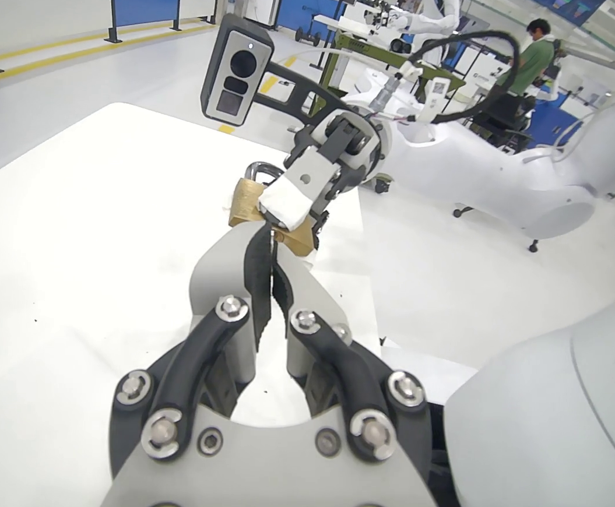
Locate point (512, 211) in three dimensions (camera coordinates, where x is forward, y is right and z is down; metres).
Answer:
(0.410, 0.288, -0.059)

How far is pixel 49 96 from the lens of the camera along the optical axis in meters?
1.532

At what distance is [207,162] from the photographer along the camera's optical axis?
525mm

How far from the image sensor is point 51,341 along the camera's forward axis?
237mm

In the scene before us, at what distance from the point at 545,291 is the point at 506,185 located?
82.22 inches

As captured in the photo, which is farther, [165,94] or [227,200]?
[165,94]

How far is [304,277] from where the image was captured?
10.9cm

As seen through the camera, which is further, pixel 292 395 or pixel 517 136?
pixel 517 136

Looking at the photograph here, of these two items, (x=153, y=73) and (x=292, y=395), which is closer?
(x=292, y=395)

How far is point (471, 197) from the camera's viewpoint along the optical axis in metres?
0.386

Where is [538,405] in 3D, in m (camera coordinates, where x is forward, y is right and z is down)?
(0.273, 0.219, 0.144)

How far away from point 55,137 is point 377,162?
53.7cm

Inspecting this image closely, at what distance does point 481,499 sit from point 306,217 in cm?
37.6

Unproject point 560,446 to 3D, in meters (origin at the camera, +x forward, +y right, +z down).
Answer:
(0.243, 0.220, 0.167)

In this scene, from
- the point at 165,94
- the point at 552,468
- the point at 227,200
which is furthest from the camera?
the point at 165,94

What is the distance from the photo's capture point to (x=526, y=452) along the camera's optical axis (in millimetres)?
267

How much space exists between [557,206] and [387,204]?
1.633m

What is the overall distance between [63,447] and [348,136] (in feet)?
1.026

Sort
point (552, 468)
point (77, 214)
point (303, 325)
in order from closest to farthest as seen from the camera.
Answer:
point (303, 325), point (552, 468), point (77, 214)

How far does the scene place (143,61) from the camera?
2.383 metres

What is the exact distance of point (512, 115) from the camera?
123.99 inches

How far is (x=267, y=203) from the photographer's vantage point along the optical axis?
0.433ft

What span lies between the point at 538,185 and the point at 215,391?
47.7 centimetres
